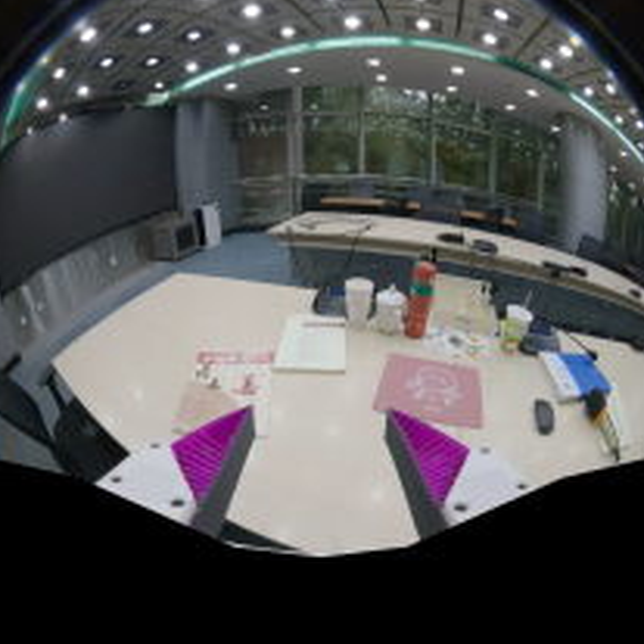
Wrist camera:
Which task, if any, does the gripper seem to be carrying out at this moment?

No particular task is clear, as the open gripper is just facing a table with various items on it.

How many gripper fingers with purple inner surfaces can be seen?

Two gripper fingers with purple inner surfaces can be seen.

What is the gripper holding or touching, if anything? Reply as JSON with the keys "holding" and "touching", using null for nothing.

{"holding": null, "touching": null}

With the pale table at <315, 430> as zero, what's the depth of the red can at <421, 284>?

7.1 in

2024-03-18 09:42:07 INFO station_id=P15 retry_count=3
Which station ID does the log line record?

P15

